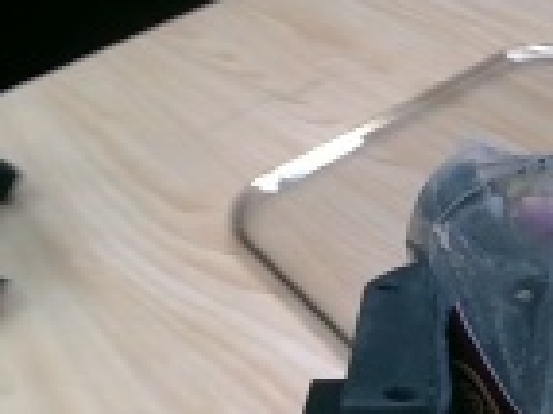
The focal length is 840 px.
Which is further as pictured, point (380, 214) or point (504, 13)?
point (504, 13)

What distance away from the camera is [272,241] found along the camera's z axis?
1.450 feet

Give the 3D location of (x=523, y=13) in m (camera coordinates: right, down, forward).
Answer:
(0.172, -0.136, 0.576)

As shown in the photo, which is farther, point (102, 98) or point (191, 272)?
point (102, 98)

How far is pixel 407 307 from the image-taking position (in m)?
0.091

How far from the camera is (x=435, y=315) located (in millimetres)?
89

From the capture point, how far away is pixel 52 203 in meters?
0.512

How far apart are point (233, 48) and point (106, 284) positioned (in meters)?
0.233

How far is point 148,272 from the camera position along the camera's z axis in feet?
1.465

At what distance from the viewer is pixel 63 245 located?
48.0 cm

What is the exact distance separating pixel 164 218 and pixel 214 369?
4.73 inches

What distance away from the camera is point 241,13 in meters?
0.657

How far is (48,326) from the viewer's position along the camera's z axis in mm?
430

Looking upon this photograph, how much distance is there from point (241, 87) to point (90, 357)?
23.1 cm

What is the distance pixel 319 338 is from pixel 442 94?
0.667ft

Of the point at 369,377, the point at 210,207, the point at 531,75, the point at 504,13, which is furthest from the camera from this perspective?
the point at 504,13

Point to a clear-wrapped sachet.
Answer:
[516,288]

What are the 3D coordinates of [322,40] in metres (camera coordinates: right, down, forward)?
(0.034, -0.115, 0.597)
